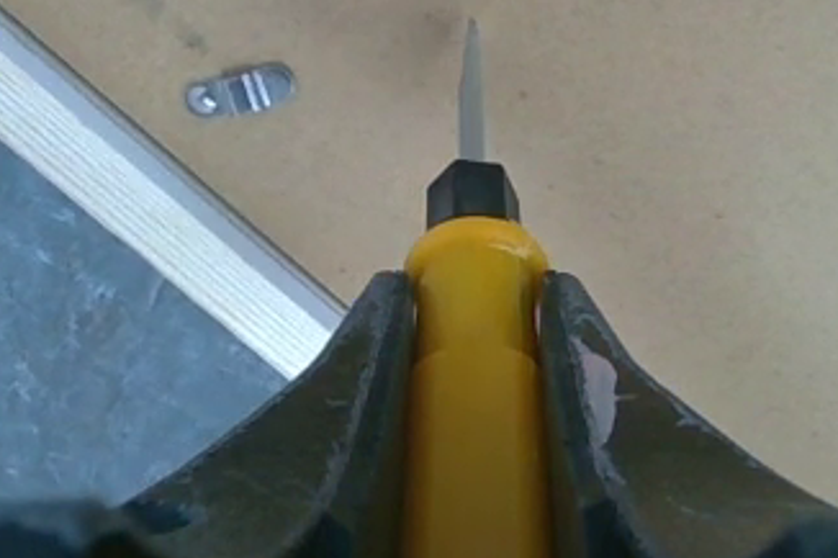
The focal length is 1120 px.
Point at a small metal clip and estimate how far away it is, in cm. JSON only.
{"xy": [237, 86], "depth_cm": 21.3}
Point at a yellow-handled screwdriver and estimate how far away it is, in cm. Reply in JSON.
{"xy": [476, 412], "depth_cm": 11.4}
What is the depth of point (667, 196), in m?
0.217
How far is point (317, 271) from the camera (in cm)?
22.9
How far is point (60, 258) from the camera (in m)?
0.247
